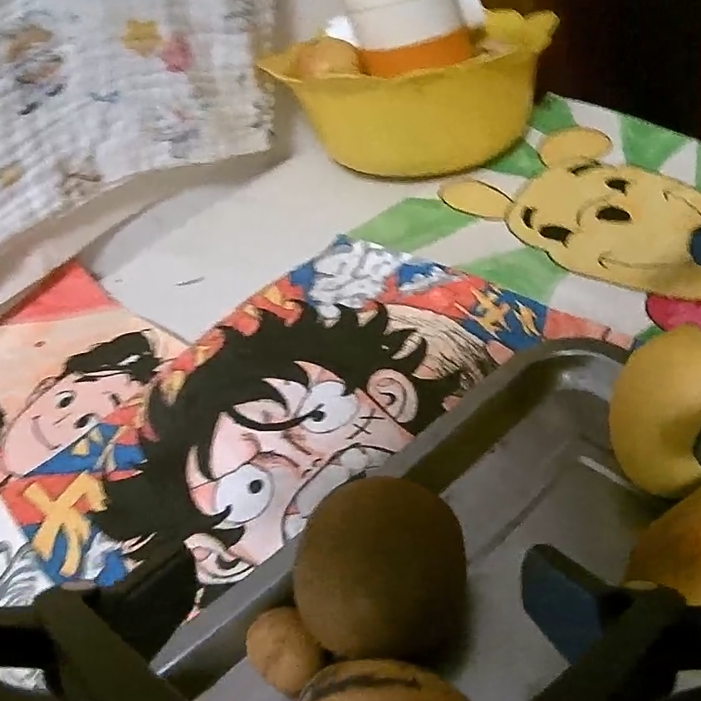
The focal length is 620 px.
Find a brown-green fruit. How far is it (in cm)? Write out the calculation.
Pixel: (383, 568)
Edges: (294, 568), (466, 568)
Span in the image = 466 - 294 = 172 px
Real span ≈ 5.5 cm
Distance from the camera = focal length · real span / span in the image = 620 · 5.5 / 172 = 19.8 cm
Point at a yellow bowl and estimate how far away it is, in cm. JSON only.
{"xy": [433, 122], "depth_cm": 37.6}
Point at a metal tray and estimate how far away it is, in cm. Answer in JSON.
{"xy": [521, 459], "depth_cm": 24.7}
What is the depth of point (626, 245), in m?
0.340
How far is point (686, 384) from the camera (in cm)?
18.7
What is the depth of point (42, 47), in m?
0.306
